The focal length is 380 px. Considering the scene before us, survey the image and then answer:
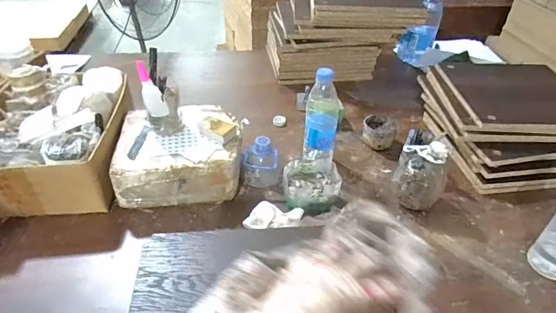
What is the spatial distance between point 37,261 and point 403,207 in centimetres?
64.9

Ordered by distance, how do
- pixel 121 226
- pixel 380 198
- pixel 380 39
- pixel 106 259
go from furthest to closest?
pixel 380 39
pixel 380 198
pixel 121 226
pixel 106 259

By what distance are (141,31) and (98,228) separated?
3.767ft

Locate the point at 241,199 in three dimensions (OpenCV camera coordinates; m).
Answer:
(-0.071, 0.083, 0.741)

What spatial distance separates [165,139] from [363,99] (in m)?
0.567

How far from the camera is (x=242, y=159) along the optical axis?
75.4 centimetres

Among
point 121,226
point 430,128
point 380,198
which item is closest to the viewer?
point 121,226

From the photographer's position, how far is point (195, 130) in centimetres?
73.2

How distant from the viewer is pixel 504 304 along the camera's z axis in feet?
1.937

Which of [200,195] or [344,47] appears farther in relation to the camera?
[344,47]

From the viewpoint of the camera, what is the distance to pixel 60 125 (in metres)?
0.705

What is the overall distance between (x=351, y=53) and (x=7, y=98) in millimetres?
814

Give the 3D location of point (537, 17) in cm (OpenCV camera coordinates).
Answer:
(135.8, -72.9, 200.6)

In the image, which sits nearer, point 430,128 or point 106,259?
point 106,259

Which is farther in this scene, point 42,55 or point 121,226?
point 42,55

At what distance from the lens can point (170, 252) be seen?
413mm

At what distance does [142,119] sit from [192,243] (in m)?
0.408

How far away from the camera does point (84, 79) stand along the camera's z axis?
795 mm

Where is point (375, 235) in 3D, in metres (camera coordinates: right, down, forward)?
(0.105, 0.084, 0.411)

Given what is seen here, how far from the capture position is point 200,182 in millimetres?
688

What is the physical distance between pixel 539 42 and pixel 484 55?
1155 millimetres

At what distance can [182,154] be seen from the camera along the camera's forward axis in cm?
68.8

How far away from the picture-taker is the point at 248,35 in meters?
2.007
